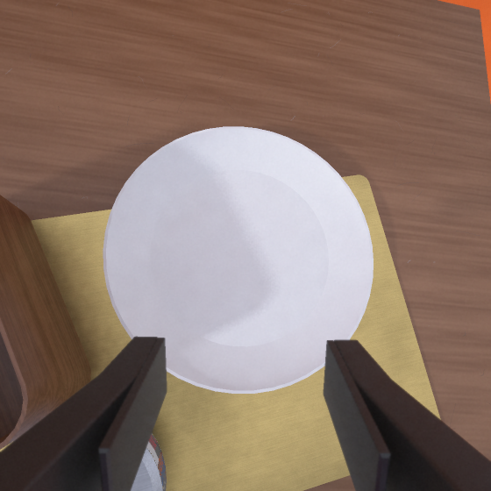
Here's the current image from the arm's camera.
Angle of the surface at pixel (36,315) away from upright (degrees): 0
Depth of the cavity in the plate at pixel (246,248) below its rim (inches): 0.6
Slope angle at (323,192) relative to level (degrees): 28
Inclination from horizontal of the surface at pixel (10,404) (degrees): 0
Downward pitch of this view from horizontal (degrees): 74
